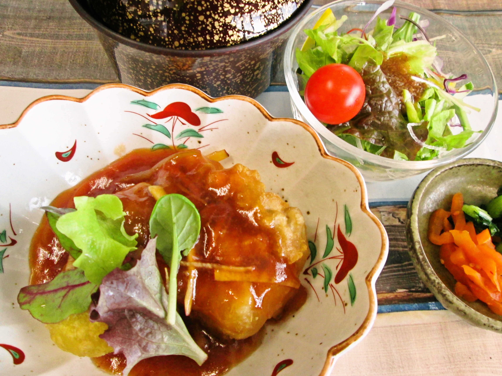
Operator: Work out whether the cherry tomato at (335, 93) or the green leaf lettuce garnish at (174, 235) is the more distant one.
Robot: The cherry tomato
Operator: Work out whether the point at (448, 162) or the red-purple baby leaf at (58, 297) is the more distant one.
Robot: The point at (448, 162)
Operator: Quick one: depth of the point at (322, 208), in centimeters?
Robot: 19.4 cm
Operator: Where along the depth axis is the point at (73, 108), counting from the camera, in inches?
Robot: 7.6 in
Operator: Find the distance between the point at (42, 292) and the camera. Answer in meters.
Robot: 0.160 m
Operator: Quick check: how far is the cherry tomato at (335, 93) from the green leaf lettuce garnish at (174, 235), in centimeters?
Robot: 11.1 cm
